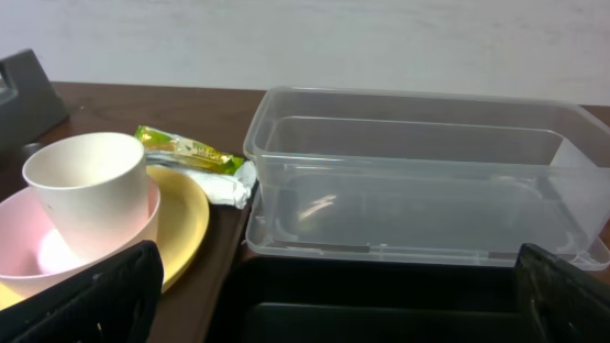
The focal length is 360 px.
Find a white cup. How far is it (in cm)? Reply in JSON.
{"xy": [92, 207], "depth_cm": 24.0}
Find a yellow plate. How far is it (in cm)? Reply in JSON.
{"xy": [184, 222], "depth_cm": 31.2}
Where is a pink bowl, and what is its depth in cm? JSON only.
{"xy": [32, 261], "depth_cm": 27.4}
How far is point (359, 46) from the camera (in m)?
0.575
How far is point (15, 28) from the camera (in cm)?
56.6
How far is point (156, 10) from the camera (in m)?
0.549
